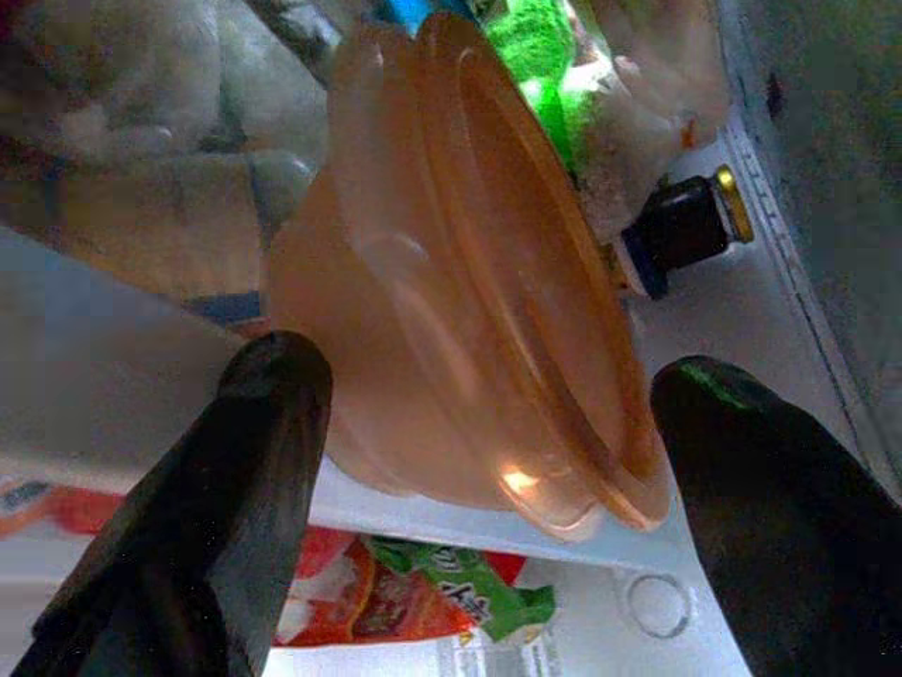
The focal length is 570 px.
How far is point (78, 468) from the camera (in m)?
0.077
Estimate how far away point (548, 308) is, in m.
0.160
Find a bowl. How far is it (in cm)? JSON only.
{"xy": [465, 298], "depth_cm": 8.0}
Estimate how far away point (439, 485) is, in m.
0.111
